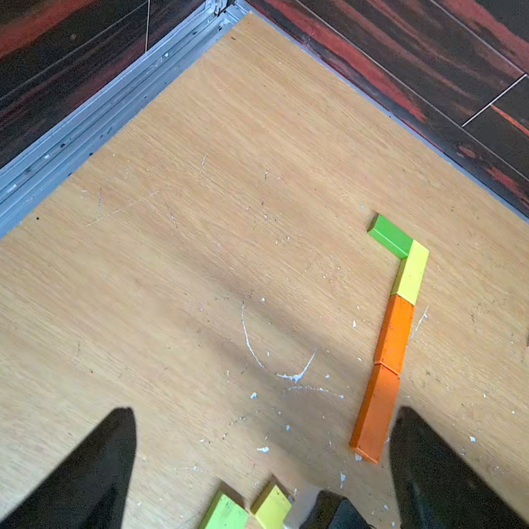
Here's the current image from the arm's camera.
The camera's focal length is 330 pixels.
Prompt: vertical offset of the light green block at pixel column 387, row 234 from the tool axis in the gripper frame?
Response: 0.117 metres down.

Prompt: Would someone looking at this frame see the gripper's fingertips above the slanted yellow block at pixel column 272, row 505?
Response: Yes.

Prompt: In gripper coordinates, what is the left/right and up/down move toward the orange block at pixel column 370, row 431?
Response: 0.121 metres right; 0.242 metres down.

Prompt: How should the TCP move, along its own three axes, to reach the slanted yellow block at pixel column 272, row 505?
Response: 0.015 metres right; 0.256 metres down; 0.105 metres forward.

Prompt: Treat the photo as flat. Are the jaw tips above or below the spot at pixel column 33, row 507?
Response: Above.

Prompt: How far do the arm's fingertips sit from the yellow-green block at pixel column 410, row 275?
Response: 0.408 metres.

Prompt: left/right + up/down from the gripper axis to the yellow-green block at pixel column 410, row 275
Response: 0.208 metres right; 0.157 metres down.

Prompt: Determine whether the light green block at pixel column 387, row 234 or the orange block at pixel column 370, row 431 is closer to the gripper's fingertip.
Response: The orange block.

